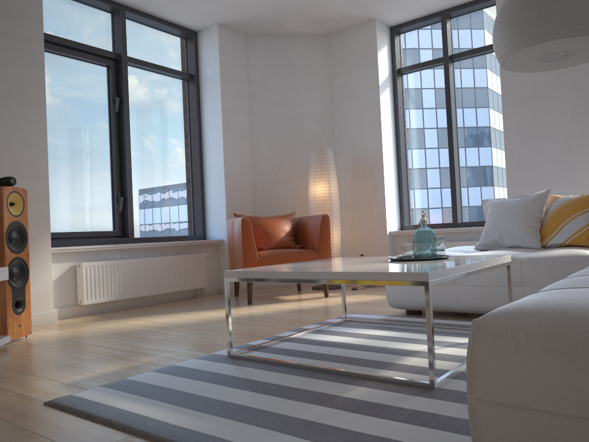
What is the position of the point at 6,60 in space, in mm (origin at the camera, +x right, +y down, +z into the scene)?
(-2192, -1222, 3876)

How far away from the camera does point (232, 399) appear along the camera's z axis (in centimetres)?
188

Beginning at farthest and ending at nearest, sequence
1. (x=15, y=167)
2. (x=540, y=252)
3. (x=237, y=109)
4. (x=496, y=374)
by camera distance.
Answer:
(x=237, y=109), (x=15, y=167), (x=540, y=252), (x=496, y=374)

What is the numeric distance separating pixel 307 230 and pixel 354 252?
3.52 feet

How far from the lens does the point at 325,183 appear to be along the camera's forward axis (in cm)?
555

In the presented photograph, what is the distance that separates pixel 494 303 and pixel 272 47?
13.6 ft

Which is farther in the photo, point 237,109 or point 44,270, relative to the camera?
point 237,109

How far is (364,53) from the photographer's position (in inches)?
230

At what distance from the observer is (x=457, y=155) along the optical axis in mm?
5632

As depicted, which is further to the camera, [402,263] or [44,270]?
[44,270]

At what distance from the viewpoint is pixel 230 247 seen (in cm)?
509

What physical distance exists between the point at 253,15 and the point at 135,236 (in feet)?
8.77

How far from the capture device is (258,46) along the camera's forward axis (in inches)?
238

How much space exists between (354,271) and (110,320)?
8.80ft

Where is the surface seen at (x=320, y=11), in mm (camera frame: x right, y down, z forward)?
(276, -2255, 5502)

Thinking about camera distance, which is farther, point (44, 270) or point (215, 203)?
point (215, 203)

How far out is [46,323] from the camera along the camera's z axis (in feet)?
13.1

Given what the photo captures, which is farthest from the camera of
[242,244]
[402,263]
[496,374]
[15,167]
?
[242,244]

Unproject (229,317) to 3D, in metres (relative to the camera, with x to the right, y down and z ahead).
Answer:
(-0.32, 0.48, 2.56)

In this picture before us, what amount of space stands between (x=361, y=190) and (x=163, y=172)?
223 centimetres

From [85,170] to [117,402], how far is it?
134 inches

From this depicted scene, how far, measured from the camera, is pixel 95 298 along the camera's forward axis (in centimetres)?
439

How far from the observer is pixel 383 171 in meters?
5.70
